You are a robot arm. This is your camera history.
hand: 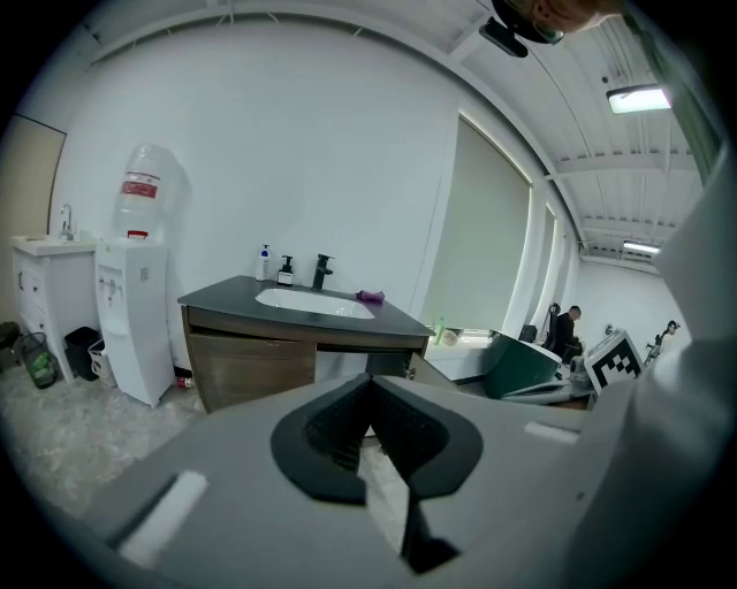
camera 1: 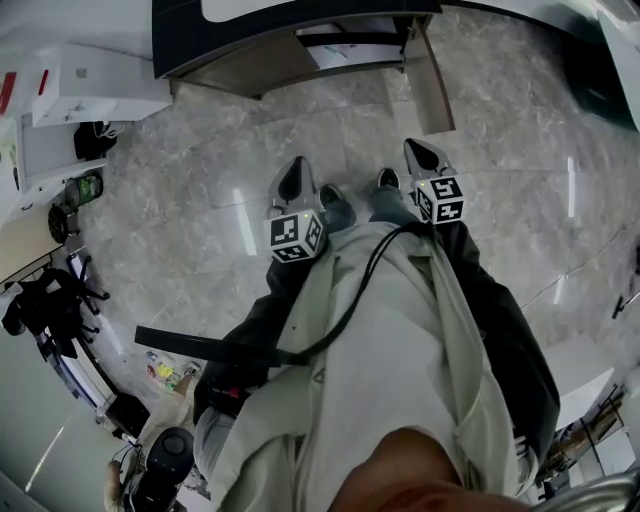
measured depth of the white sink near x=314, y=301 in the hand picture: 76.1 centimeters
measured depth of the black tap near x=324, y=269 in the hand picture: 79.7 centimeters
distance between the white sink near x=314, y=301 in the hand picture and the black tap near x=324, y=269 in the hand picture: 15.8 centimeters
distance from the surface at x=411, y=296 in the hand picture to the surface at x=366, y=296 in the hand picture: 36.1 centimeters
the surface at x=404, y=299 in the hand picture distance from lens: 109.5 centimeters
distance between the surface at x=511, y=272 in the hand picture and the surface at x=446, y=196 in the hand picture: 146.9 centimeters
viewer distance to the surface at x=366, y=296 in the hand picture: 89.2 centimeters
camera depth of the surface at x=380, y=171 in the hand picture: 85.7 centimeters
